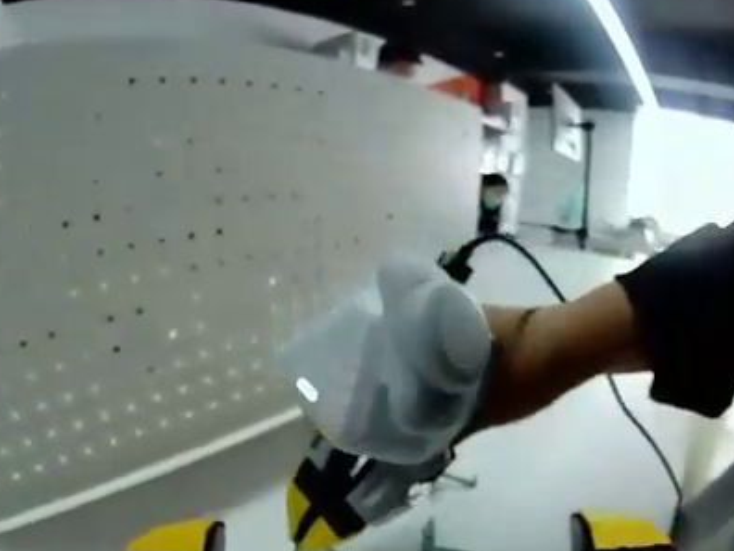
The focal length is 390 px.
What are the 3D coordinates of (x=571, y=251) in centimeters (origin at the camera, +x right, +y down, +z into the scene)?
(97.5, -14.3, 171.6)

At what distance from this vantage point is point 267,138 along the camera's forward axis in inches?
12.90

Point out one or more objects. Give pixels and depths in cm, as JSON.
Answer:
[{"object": "pegboard mounting plate", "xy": [147, 255], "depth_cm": 27.3}]

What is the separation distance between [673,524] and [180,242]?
0.48 meters

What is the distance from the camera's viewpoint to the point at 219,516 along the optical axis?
0.833 ft

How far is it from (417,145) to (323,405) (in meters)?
0.39

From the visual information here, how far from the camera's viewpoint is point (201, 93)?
0.28m

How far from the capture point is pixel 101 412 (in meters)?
0.26

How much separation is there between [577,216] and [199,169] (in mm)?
2099

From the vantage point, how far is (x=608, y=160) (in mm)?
4529

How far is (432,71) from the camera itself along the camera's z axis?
3769 millimetres

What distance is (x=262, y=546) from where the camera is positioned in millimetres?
229

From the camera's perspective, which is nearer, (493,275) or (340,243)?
(340,243)

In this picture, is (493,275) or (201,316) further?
(493,275)

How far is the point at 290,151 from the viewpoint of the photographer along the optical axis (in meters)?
0.35

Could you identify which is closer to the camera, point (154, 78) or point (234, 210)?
point (154, 78)

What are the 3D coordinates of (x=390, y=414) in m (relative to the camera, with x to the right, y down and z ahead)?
(0.007, 0.046, 0.125)

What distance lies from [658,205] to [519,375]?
5.38m
